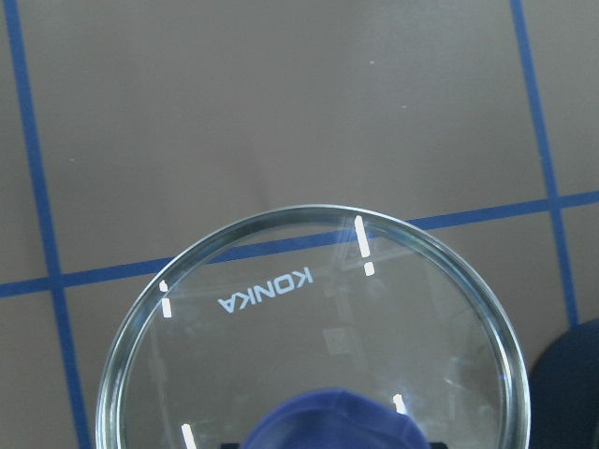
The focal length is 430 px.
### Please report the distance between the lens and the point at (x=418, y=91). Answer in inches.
~13.9 inches

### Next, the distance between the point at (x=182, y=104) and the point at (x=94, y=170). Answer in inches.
~3.3 inches

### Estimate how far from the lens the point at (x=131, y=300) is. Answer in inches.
~13.1 inches

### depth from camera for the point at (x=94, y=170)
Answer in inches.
~13.0 inches

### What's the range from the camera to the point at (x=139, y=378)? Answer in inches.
~9.8 inches

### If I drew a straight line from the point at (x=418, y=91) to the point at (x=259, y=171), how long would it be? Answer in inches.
~5.7 inches

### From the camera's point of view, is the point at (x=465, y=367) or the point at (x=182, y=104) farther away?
the point at (x=182, y=104)

